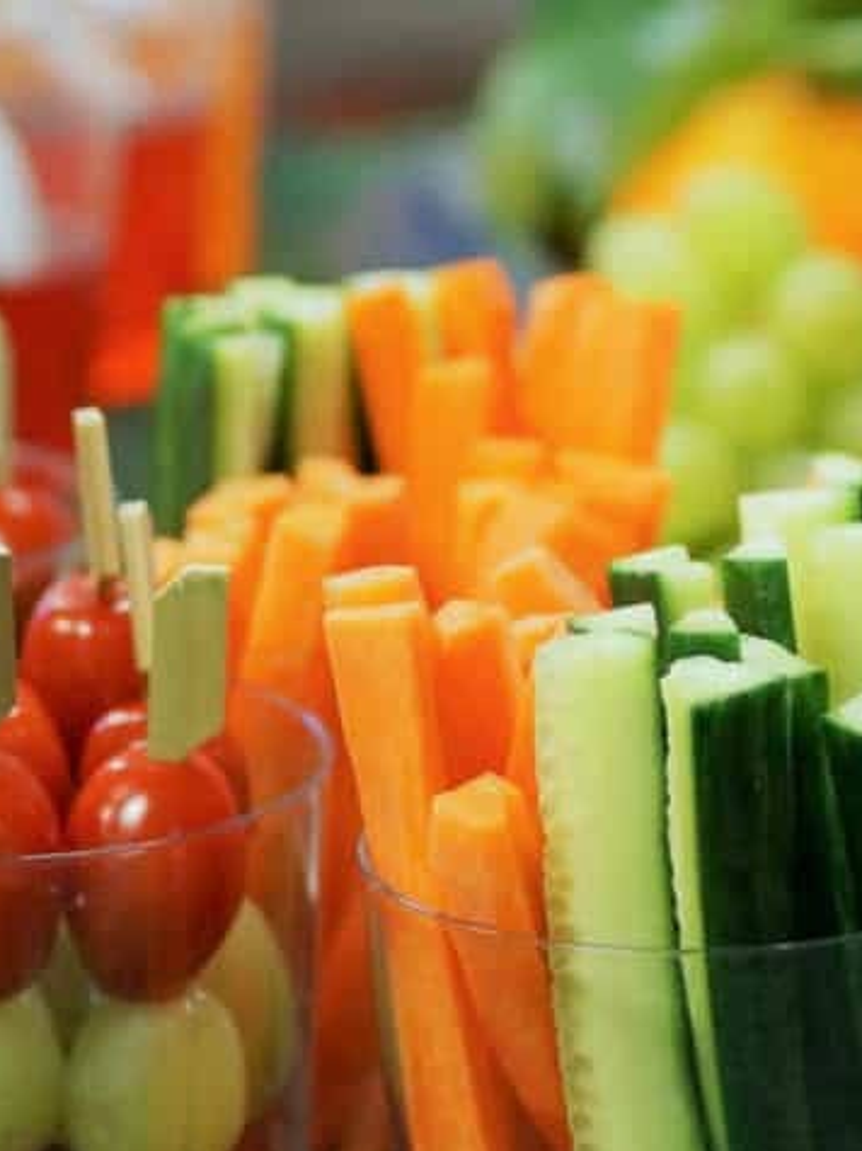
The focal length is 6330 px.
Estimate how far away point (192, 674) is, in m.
0.733
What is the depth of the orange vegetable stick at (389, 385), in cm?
82.2
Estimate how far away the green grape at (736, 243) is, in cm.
96.4
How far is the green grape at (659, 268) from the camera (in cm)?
95.6
